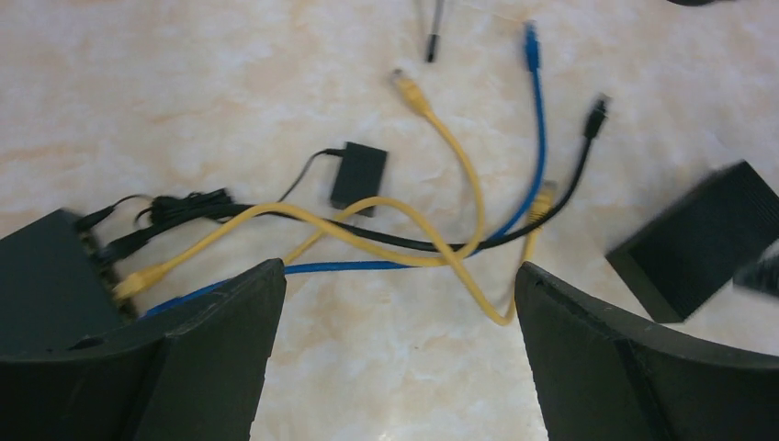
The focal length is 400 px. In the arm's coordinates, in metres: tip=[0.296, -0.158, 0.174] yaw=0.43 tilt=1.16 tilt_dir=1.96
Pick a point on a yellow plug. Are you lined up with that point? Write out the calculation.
Yellow plug: at (412, 94)
Where the gripper would land if lowered vertically: (380, 305)
Error right in the image ≈ 0.024 m
Error up in the image ≈ 0.170 m
Image right, in the arm's axes = (cos(yaw), sin(yaw)) = (cos(0.43), sin(0.43)) = (0.909, 0.417)
Image up, in the arm's axes = (-sin(yaw), cos(yaw)) = (-0.417, 0.909)
Move = error right · image right + error up · image up = 0.024 · (0.909, 0.417) + 0.170 · (-0.417, 0.909) = (-0.049, 0.165) m
New position = tip + move = (0.296, -0.158) + (-0.049, 0.165) = (0.247, 0.007) m
Distance to move = √((-0.049)² + 0.165²) = 0.172 m
Lined up (within 0.02 m)? 0.172 ≥ 0.02, so no
